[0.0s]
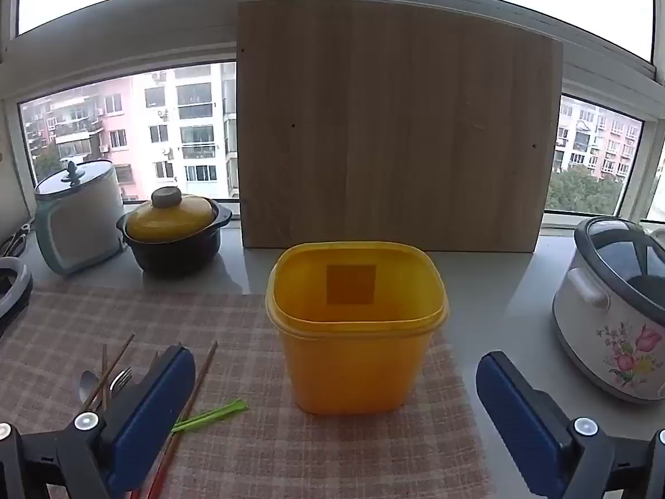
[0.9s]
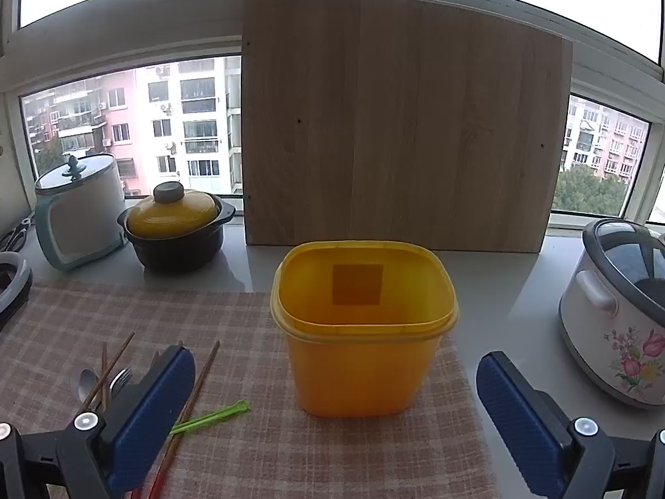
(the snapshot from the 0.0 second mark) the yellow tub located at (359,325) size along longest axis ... 17.0 centimeters
